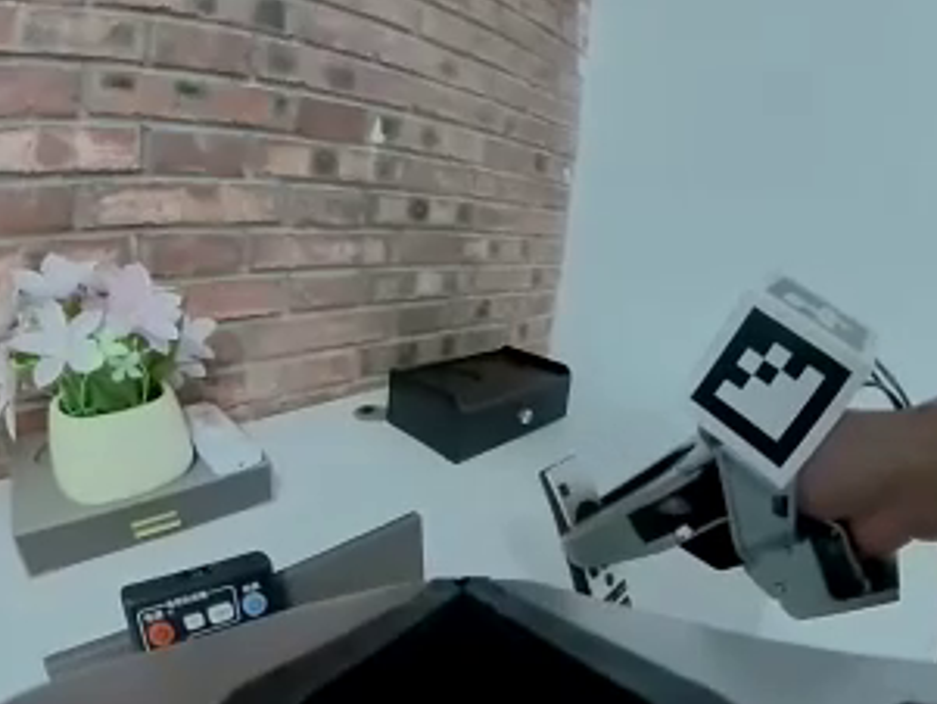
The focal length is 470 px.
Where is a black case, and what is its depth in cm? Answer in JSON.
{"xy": [471, 406], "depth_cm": 56.0}
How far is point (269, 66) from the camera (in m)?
0.493
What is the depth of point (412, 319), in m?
0.781
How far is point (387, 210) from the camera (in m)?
0.682
